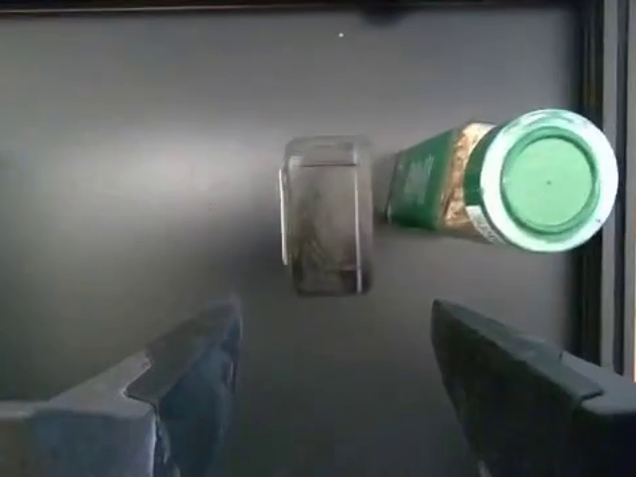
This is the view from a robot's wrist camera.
In this image, the depth of point (x=406, y=321) is roughly 24.0 cm.
The camera's distance to point (x=469, y=208) comes out to 14.0 cm.
Point (x=469, y=208) and point (x=406, y=321) are 11.4 cm apart.
The camera is separated from point (x=623, y=249) by 23.7 cm.
